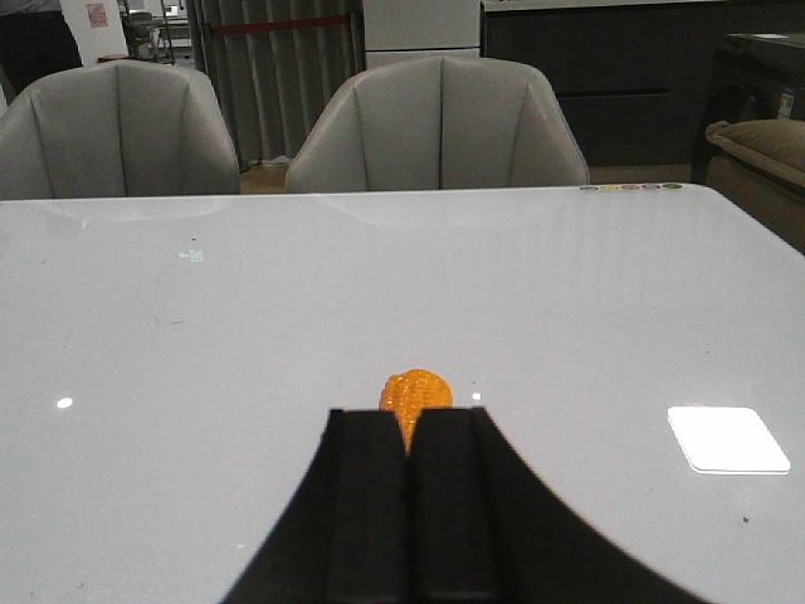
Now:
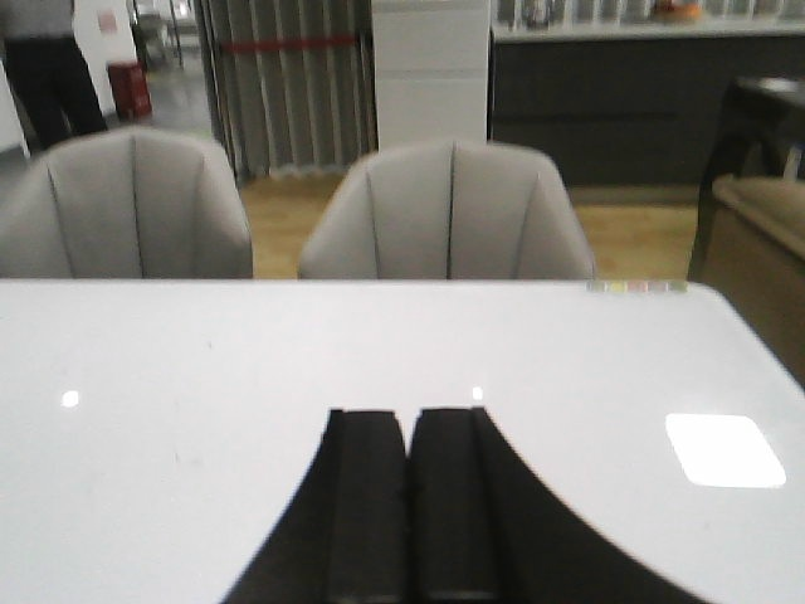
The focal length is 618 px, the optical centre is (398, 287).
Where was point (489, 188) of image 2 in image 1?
[480, 101]
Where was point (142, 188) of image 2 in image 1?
[127, 119]
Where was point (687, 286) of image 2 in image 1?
[682, 185]
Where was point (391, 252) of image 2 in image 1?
[381, 174]
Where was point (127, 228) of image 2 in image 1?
[112, 162]
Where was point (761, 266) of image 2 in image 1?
[756, 203]
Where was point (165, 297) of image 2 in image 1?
[148, 207]
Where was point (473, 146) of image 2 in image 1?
[462, 61]
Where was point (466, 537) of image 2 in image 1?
on the gripper
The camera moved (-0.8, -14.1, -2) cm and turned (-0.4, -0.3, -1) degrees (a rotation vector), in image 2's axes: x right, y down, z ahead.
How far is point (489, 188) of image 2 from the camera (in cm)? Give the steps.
Same point in image 1: (480, 101)
Lens distortion: small
With the camera's turn undone = (480, 101) rotated by (0.4, 0.3, 1) degrees = (487, 98)
Disparity in y = 98 − 188 = -90 px
Pixels from centre = 98 − 287 = -189 px
Depth = (focal length × move down − pixels from centre × move ahead) / disparity = (618 × (-14.1) − (-189) × (-2)) / (-90) = (-8713.8 − 378) / (-90) = -9091.8 / (-90) = 101.0 cm
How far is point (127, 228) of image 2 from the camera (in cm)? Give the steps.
Same point in image 1: (112, 162)
Lens distortion: small
With the camera's turn undone = (112, 162) rotated by (0.4, 0.3, 1) degrees = (118, 153)
Disparity in y = 153 − 228 = -75 px
Pixels from centre = 153 − 287 = -134 px
Depth = (focal length × move down − pixels from centre × move ahead) / disparity = (618 × (-14.1) − (-134) × (-2)) / (-75) = (-8713.8 − 268) / (-75) = -8981.8 / (-75) = 119.8 cm
